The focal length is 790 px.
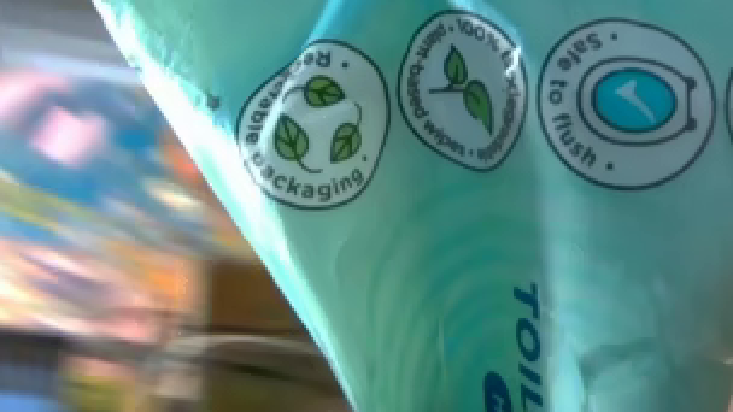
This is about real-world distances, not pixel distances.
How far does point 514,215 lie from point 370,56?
0.74 inches

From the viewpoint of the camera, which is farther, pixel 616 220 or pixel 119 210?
pixel 119 210

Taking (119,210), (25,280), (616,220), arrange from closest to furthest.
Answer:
(616,220), (119,210), (25,280)

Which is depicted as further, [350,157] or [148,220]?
[148,220]

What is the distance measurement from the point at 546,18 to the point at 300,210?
1.06 inches

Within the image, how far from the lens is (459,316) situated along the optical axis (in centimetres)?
6.7

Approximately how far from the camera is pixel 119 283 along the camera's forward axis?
1.870 meters

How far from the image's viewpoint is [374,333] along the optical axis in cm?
6.9

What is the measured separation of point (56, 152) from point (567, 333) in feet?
5.154

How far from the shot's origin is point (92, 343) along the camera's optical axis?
202.5cm

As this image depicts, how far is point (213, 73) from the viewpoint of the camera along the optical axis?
0.237 feet

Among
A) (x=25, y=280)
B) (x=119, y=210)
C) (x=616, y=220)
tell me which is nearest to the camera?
(x=616, y=220)

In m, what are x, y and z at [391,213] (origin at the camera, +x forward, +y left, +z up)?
(0.069, -0.002, -0.001)

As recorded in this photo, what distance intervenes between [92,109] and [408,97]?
1.464 m

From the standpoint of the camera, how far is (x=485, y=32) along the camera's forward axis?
0.067 meters

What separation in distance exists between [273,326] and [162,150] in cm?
46.2

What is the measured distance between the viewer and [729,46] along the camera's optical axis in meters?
0.062

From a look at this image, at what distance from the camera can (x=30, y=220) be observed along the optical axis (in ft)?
5.516

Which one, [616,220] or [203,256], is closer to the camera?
[616,220]

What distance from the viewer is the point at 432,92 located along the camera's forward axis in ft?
0.223

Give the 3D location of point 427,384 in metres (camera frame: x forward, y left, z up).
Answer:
(0.068, -0.005, -0.015)

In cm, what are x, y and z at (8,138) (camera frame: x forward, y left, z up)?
(149.4, 61.2, 12.2)
